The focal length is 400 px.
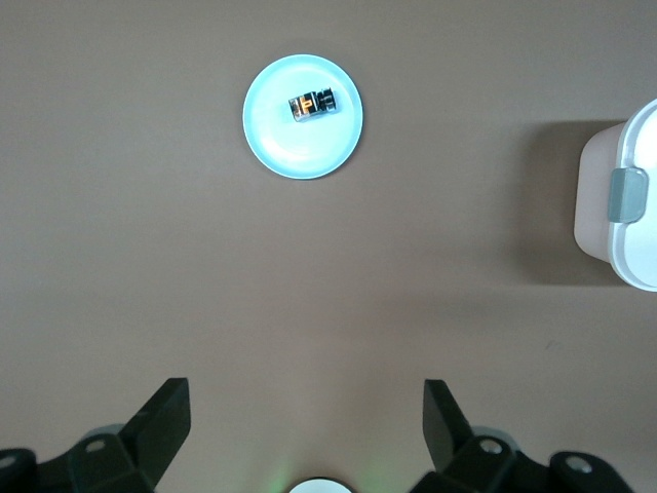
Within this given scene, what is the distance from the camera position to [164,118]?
639mm

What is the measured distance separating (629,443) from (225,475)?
71.5 cm

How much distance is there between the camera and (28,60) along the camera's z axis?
637mm

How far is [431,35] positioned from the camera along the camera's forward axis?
0.600 meters

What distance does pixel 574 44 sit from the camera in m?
0.590

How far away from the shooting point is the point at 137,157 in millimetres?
651

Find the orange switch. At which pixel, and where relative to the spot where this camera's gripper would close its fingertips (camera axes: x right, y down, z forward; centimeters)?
(311,106), offset (-2.0, -27.8, 42.8)

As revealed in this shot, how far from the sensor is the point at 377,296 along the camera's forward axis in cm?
66.4

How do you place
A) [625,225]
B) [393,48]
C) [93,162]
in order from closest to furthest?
1. [625,225]
2. [393,48]
3. [93,162]

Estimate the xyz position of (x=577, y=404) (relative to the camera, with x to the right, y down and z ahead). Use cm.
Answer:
(41.9, 26.1, 67.2)

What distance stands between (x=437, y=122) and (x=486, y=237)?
198mm

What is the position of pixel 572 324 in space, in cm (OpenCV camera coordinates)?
(39.7, 12.1, 65.2)

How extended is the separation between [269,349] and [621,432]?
62.0 centimetres

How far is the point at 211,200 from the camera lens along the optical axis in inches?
25.79

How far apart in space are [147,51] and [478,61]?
1.698 ft

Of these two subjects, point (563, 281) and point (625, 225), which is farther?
point (563, 281)

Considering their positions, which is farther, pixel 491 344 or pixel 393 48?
pixel 491 344

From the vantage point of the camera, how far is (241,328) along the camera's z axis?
26.97 inches
